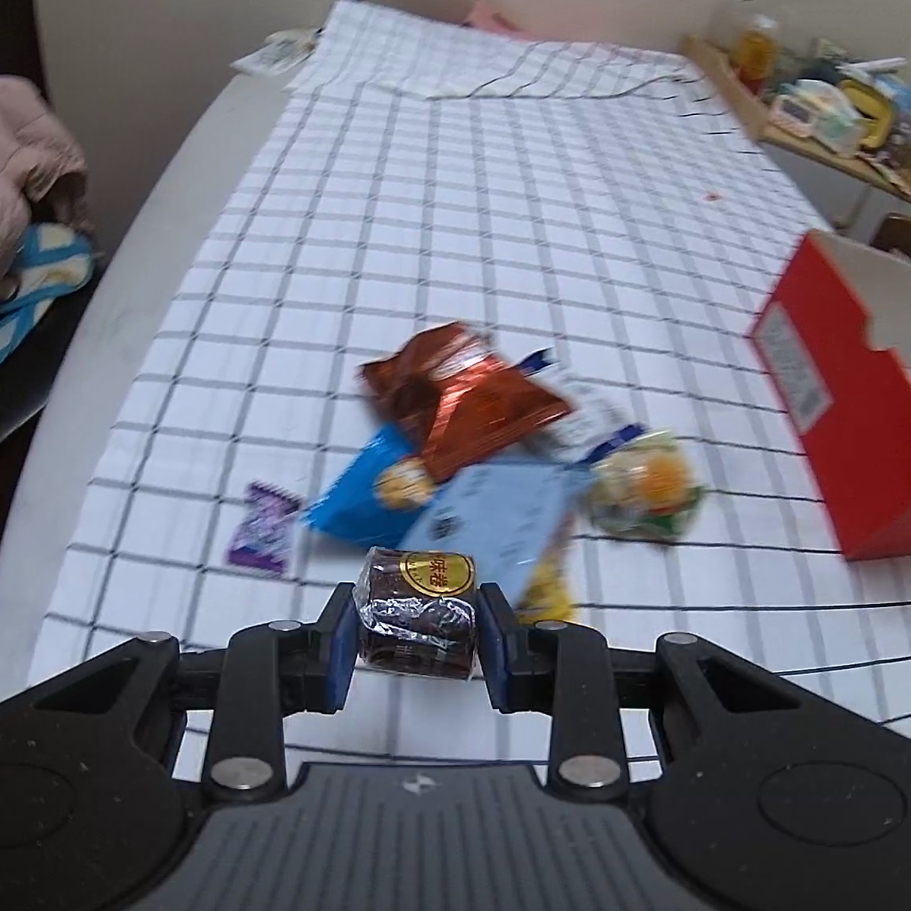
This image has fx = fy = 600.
With the gripper camera fixed, should the small purple sachet at (263, 525) be shifted right or left to centre it horizontally?
[a] left
[b] right
Answer: b
Which way along the image's horizontal axis does the small purple sachet at (263, 525) need to go to meet the pale blue packet at (493, 519)? Pick left or right.
[a] right
[b] left
Answer: a
If the robot picked up the green-and-orange pack at (646, 486), which horizontal direction would it need to carry it to reach the blue bag at (375, 495)?
[a] right
[b] left
Answer: b
in the frame, does the small purple sachet at (263, 525) sit left or right of the brown foil bag at (463, 396)?
[a] right
[b] left
Answer: b
Does the small purple sachet at (263, 525) measure wider than 6.6 cm?
[a] No
[b] Yes
Answer: a
If the robot picked up the small purple sachet at (263, 525), which horizontal direction would it need to carry it to reach the small dark foil-wrapped cake at (416, 613)?
[a] right
[b] left
Answer: a
With respect to the camera, is the brown foil bag at (463, 396) moved farther or closer when it's brought to the small dark foil-wrapped cake at (416, 613)?
[a] farther
[b] closer
Answer: b
Does moving the green-and-orange pack at (646, 486) to where the small dark foil-wrapped cake at (416, 613) is mean moving it farther from the camera or closer to the camera?
[a] closer
[b] farther
Answer: a
